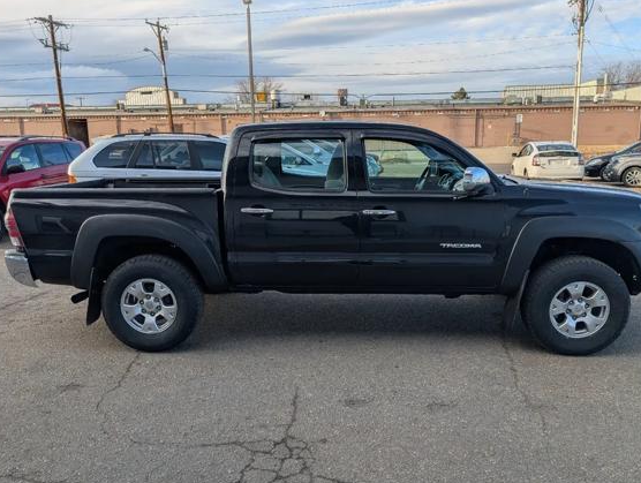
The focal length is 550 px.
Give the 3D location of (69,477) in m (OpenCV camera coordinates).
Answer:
(-1.33, 1.25, 2.99)

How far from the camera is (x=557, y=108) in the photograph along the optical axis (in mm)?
55648

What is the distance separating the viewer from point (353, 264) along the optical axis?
4460 millimetres

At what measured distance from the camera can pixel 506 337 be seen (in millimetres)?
4901

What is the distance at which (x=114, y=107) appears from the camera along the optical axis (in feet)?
222

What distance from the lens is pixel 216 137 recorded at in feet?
32.9

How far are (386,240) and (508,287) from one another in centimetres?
106

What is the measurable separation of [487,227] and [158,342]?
283 centimetres

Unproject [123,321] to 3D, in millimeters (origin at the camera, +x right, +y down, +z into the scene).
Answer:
(-1621, 656, 4633)

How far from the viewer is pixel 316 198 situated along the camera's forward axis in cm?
443

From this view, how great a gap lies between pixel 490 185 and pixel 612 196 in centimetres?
101

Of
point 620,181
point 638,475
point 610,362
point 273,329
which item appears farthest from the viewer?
point 620,181

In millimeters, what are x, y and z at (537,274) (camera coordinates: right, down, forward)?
(1750, 269, 4423)

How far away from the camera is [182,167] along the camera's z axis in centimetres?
967

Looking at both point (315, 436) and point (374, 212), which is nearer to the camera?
point (315, 436)

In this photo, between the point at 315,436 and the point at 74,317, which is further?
the point at 74,317

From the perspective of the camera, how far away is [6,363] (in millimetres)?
4527

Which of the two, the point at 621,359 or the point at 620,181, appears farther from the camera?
the point at 620,181

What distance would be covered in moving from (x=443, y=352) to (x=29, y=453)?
9.90 feet

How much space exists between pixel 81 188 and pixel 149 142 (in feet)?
15.5

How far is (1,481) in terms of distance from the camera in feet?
9.76

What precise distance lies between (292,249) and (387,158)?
109 centimetres

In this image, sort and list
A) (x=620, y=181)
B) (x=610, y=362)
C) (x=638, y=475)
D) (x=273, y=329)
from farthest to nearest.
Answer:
1. (x=620, y=181)
2. (x=273, y=329)
3. (x=610, y=362)
4. (x=638, y=475)
